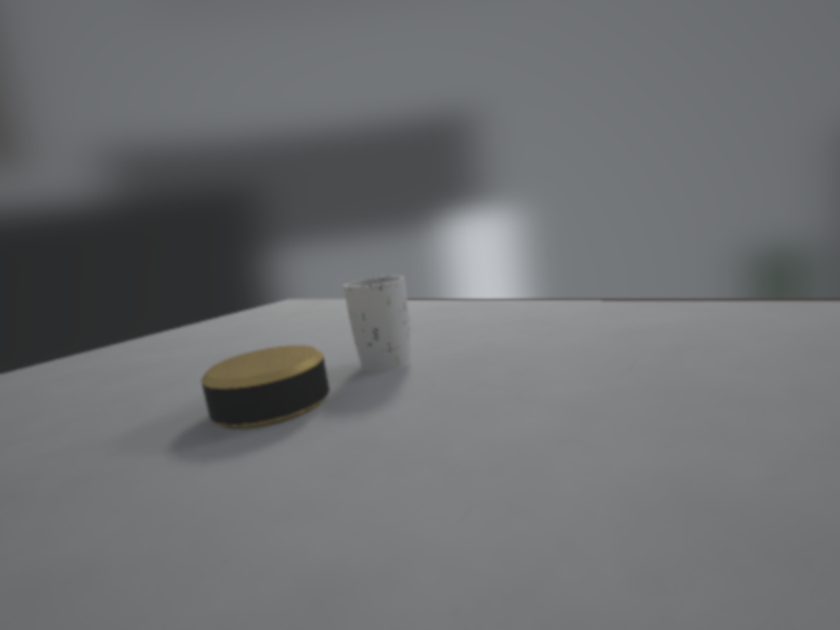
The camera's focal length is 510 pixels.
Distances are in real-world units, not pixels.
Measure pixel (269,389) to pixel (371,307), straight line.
0.109 metres
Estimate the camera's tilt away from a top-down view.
79°
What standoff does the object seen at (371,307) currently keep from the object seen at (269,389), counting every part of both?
0.039 metres
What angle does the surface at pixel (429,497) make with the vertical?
90°
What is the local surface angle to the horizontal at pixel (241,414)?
90°
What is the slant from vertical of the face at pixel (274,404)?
0°
